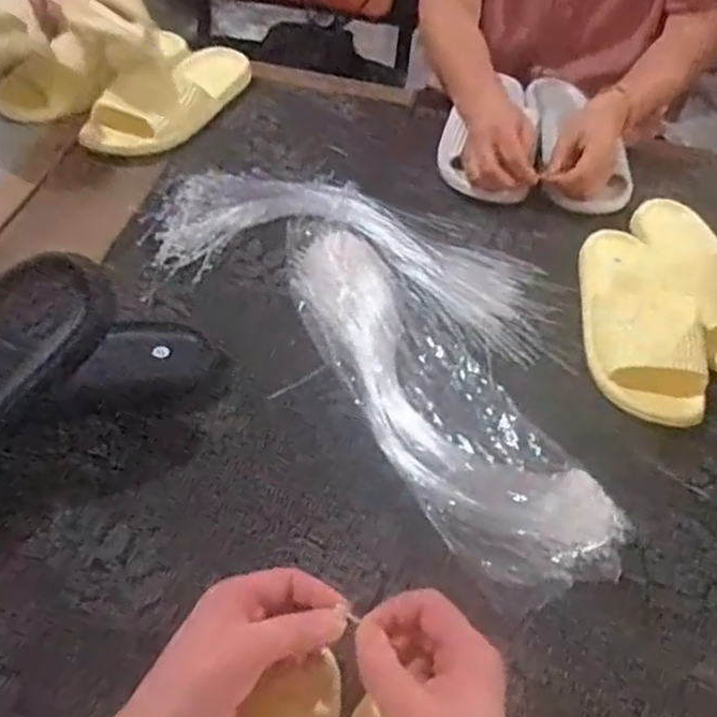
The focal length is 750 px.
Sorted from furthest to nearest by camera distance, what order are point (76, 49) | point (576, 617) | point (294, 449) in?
point (76, 49) → point (294, 449) → point (576, 617)

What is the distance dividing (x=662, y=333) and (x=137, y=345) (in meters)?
0.469

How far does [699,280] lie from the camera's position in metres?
0.739

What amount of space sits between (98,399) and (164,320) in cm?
13.0

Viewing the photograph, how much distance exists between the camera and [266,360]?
0.681 metres

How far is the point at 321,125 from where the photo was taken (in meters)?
0.915

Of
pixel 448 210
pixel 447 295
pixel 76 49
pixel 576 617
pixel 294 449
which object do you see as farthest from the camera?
pixel 76 49

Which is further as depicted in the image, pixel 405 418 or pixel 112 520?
pixel 405 418

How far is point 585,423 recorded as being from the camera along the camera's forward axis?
64.9cm

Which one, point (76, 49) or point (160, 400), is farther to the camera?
point (76, 49)

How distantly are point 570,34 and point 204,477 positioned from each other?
2.584 feet

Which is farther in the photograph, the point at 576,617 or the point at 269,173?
the point at 269,173

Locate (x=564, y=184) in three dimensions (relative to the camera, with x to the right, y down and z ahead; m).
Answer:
(0.228, -0.194, 0.817)

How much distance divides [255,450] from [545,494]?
0.765ft

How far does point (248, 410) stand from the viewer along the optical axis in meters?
0.637

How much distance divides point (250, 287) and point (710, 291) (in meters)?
0.457

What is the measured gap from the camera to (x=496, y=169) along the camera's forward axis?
2.646 feet

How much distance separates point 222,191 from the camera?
0.826m

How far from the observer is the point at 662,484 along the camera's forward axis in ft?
2.022

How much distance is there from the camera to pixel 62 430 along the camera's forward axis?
22.41 inches

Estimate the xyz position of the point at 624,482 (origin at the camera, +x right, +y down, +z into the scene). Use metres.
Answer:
(0.222, 0.103, 0.615)

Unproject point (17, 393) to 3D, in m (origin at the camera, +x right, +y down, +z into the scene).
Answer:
(-0.238, 0.024, 0.543)

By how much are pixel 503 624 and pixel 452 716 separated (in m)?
0.149
